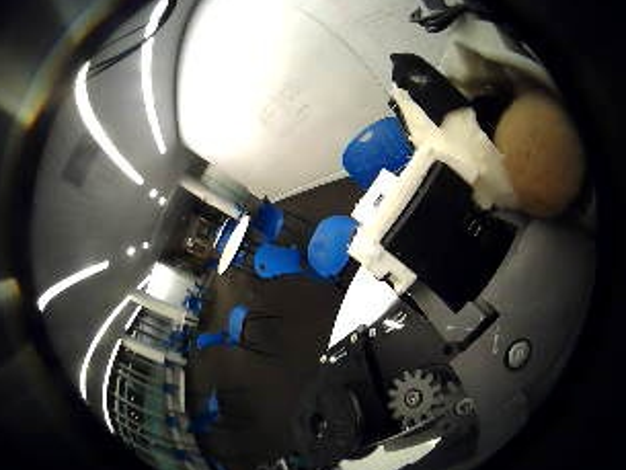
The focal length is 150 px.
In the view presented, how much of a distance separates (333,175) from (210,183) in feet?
14.715

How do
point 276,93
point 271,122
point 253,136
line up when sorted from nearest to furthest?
point 276,93
point 271,122
point 253,136

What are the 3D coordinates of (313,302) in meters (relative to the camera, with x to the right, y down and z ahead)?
(0.000, 0.743, 1.619)

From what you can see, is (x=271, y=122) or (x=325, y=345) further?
(x=271, y=122)

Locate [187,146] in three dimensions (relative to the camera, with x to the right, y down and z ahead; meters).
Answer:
(-3.122, -2.182, 2.810)

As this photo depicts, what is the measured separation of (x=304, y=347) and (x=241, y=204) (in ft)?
16.441

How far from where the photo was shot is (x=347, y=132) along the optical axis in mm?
1718

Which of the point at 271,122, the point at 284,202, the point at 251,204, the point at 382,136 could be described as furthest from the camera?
the point at 251,204

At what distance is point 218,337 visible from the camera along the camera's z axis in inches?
52.96

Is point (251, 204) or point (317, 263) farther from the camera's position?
point (251, 204)

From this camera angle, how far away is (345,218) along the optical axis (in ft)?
3.971

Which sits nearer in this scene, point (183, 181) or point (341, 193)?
point (341, 193)

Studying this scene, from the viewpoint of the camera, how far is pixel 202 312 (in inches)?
163.34

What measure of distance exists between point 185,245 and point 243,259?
14.038ft

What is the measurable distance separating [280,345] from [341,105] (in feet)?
9.404

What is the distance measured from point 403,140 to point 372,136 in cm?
18.5

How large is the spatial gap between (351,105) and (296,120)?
2.509 ft

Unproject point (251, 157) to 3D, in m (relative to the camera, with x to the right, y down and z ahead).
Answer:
(-1.219, -1.539, 2.734)

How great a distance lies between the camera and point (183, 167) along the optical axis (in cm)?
359.4

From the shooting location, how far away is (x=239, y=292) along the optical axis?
10.011 ft

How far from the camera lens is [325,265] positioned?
106.4cm

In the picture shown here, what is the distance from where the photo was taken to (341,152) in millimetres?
2073

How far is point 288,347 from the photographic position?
149.1cm
